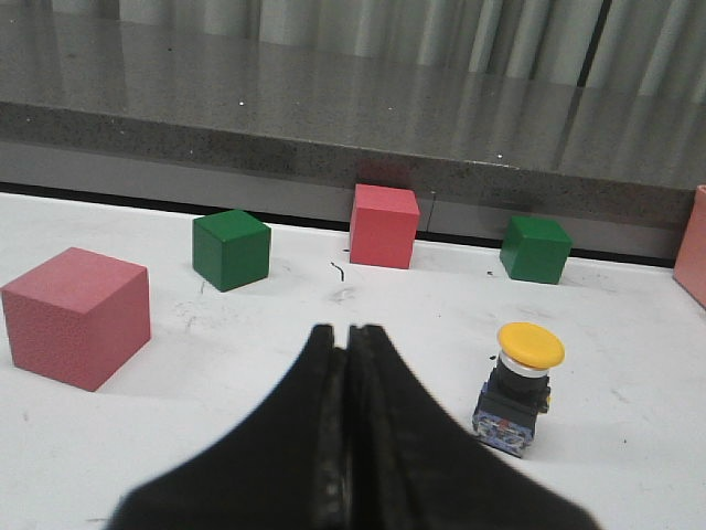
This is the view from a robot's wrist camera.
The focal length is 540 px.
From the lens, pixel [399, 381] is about 9.3 cm away.
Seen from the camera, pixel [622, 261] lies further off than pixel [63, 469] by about 32.5 cm.
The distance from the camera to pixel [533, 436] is 32.6 cm.
